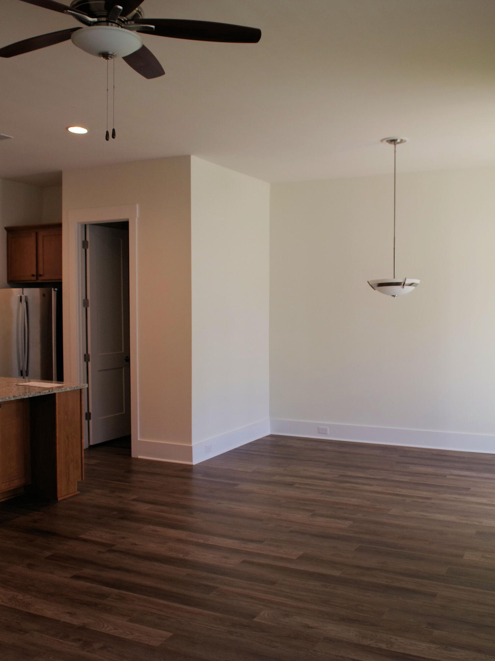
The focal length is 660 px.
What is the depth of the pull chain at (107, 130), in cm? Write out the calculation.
Edges: (107, 57), (107, 140)
Actual span ≈ 34.7 cm
Span in pixels = 140 − 57 = 83 px
Distance = focal length × actual span ÷ span in pixels = 660 × 34.7 ÷ 83 = 275.9 cm
